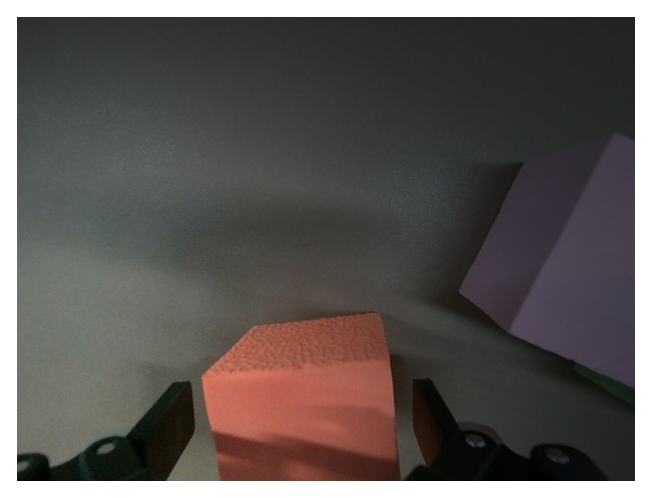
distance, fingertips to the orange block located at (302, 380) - 6.1 cm.
